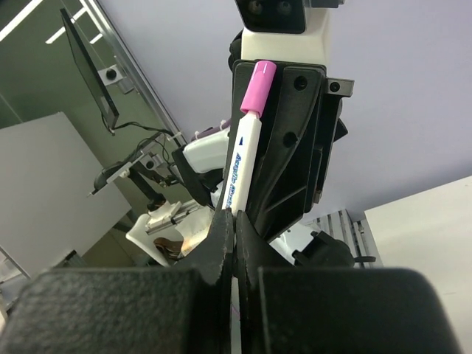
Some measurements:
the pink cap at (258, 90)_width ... 1.2cm
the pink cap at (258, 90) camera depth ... 16.3cm
